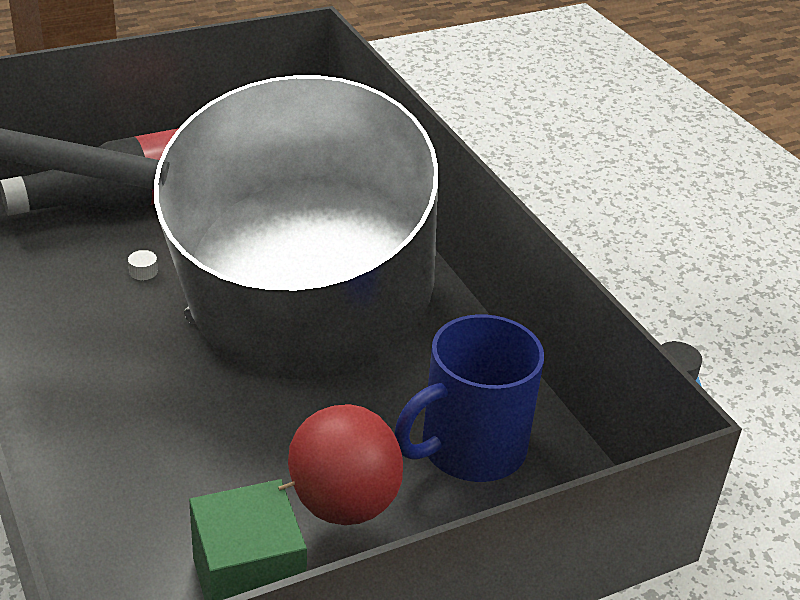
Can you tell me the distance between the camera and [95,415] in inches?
33.55

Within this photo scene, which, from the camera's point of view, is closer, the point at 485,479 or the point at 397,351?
the point at 485,479

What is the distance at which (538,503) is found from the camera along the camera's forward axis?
661 mm

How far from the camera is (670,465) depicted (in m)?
0.70

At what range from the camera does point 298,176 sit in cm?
99.1

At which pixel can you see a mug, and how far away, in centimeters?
(472, 412), 78.6 centimeters

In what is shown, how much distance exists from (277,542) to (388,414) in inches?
7.50

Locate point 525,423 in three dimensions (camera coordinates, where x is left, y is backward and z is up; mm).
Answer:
(-84, -809, -82)

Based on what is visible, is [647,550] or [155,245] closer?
[647,550]

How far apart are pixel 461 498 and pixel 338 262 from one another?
0.748 feet

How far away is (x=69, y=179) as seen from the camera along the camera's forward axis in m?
1.00

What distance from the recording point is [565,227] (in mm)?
1075

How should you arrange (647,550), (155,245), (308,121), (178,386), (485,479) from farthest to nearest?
(155,245)
(308,121)
(178,386)
(485,479)
(647,550)

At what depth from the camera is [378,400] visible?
2.894 ft

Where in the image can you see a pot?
[287, 219]

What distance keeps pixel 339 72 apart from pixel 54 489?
1.665ft

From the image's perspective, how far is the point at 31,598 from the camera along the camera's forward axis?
66.6cm

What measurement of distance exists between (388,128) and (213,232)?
16.7cm

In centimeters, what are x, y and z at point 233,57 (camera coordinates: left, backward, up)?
(15.2, -110.3, 22.1)
